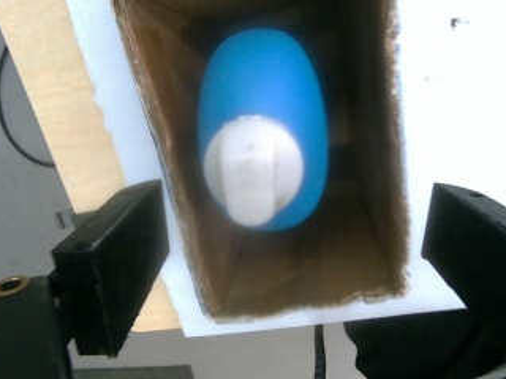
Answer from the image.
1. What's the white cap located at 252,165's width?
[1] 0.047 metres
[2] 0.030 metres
2
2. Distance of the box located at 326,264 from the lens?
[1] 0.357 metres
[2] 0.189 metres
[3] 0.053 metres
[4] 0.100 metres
2
